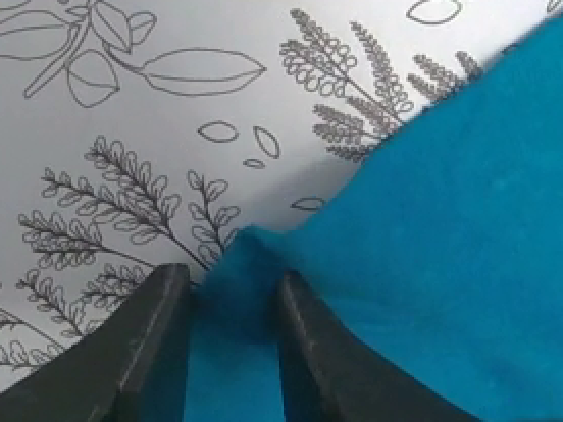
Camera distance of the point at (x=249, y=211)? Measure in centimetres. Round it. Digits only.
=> 15
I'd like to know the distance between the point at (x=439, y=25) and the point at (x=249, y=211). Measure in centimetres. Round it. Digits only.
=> 5
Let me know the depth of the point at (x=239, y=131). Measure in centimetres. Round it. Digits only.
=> 14
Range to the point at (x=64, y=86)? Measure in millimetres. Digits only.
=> 134
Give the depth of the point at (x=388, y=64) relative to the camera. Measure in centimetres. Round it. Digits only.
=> 14
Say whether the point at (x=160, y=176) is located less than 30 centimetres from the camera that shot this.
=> yes
